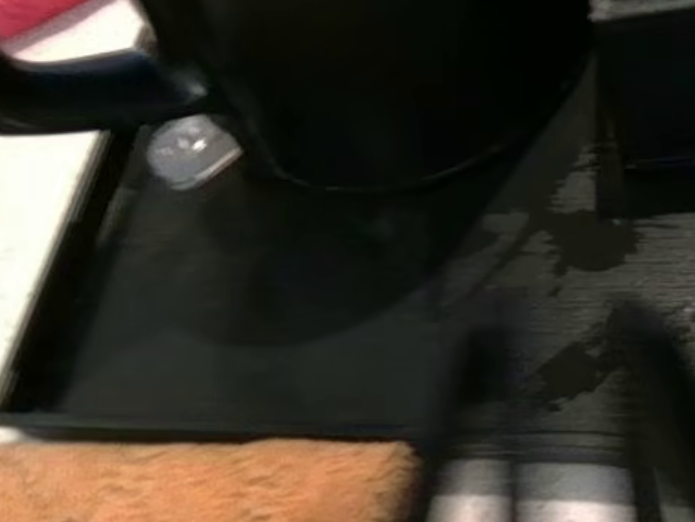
Question: From the camera's point of view, which is nearer: point 168,495 or point 207,147?
Answer: point 168,495

Question: From the camera's point of view, which is nearer: point 45,362 or point 470,6?
Answer: point 470,6

Question: Estimate depth: point 224,90. In cm, please. Round it. Number only.
Answer: 31

Question: What depth would a depth sensor at the camera report for point 677,217, in cm? Round it. Number only.
Answer: 28

Question: Estimate the camera's range to point 546,135. In cm, please. Round it. Number only.
Answer: 31

Question: Kindly provide the distance between point 224,90 and point 677,217. In cm, please. Round it. Number only.
Answer: 14

